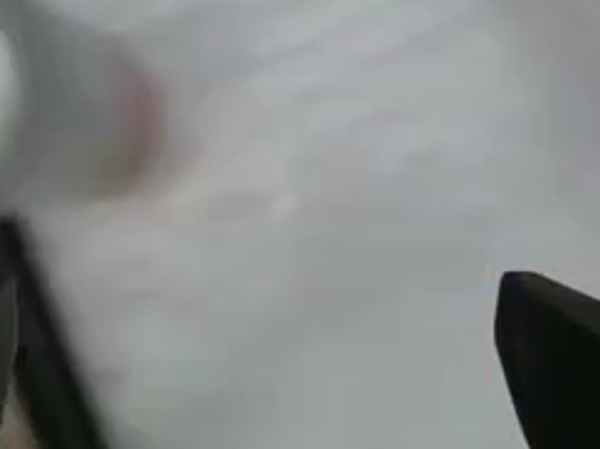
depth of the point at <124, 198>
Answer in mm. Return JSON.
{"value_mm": 293}
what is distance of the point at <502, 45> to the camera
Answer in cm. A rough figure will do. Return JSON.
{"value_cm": 29}
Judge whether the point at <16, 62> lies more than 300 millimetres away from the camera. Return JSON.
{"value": false}
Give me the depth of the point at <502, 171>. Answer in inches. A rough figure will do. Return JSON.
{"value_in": 11}
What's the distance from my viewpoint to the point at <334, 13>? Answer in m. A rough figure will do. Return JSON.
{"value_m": 0.29}
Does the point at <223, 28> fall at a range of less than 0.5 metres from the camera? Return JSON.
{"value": true}
